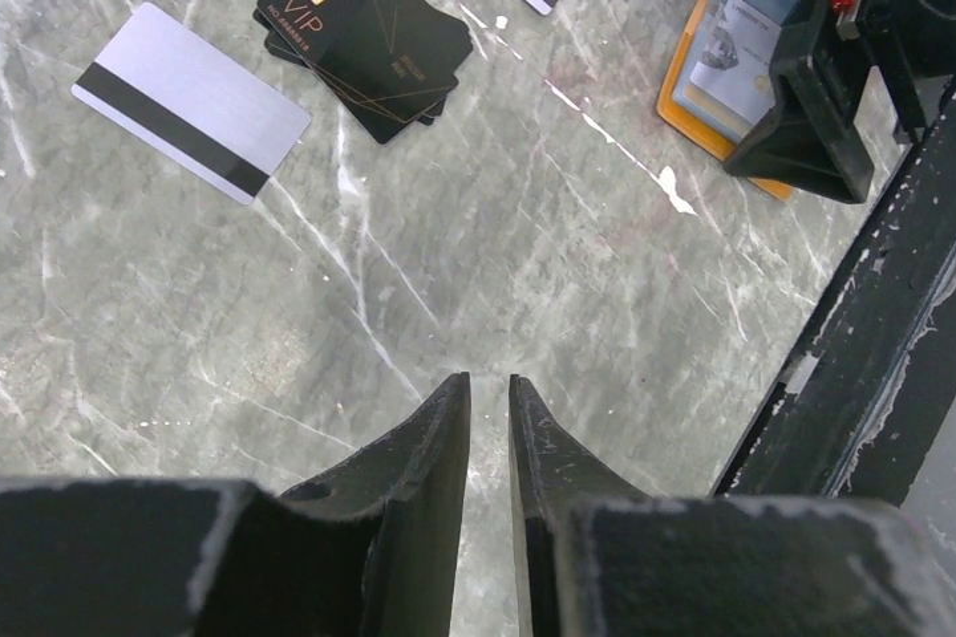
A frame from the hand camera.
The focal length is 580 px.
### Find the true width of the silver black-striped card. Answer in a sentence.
Side to side, the width of the silver black-striped card is about 2.1 inches.

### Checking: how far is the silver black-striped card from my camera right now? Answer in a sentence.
The distance between the lens and the silver black-striped card is 10.2 inches.

